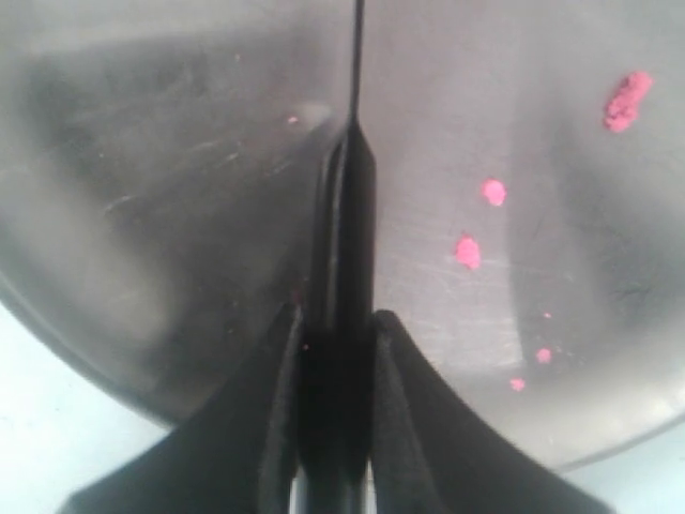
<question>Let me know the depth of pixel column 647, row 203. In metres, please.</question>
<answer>0.145</answer>
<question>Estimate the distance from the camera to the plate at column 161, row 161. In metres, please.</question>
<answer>0.119</answer>
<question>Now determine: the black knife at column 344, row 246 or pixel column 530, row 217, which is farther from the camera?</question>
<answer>pixel column 530, row 217</answer>
